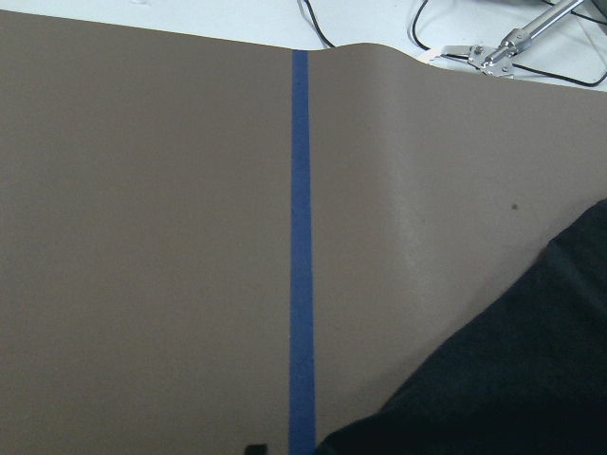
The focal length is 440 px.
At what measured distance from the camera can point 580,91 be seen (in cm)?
31.8

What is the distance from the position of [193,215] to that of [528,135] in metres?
0.216

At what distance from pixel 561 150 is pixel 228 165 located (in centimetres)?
20.9

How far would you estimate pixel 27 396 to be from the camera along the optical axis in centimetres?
15.7

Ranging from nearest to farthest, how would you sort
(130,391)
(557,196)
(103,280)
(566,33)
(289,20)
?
(130,391), (103,280), (557,196), (289,20), (566,33)

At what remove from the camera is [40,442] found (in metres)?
0.150

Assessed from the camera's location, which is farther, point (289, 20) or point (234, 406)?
point (289, 20)

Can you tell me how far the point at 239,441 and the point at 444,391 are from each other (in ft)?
0.266

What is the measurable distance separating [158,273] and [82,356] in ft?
0.142

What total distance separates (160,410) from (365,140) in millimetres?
174

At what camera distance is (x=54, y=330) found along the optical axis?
171 mm

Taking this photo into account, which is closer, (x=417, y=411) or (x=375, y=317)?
(x=417, y=411)

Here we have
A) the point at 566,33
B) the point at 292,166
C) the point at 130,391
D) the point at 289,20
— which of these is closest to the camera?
the point at 130,391

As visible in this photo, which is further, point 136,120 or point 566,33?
point 566,33

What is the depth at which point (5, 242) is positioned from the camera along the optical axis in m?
0.187

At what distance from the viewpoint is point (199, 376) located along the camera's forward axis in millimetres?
170

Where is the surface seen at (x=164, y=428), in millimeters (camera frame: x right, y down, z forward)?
(-50, 72, 159)

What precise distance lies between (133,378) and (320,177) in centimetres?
13.0

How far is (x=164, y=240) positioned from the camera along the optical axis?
20.0 cm

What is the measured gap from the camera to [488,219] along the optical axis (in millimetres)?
238

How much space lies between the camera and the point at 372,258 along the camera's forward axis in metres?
0.212

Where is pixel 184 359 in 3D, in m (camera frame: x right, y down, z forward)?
(-0.047, 0.051, 0.173)

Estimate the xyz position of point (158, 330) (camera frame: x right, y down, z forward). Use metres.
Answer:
(-0.058, 0.040, 0.177)
